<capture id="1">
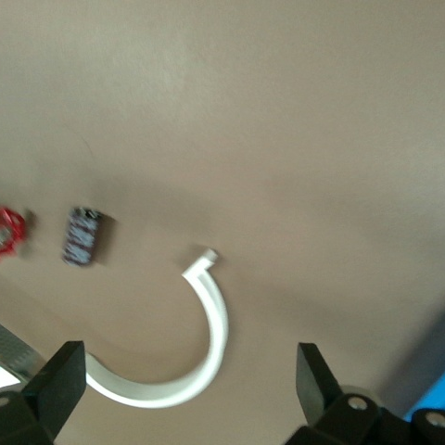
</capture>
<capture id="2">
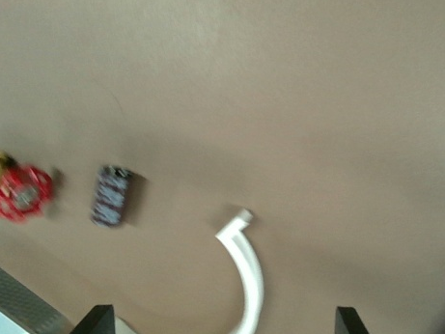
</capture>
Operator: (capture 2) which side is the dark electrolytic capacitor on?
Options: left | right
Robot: left
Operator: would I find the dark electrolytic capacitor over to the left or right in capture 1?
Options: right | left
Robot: left
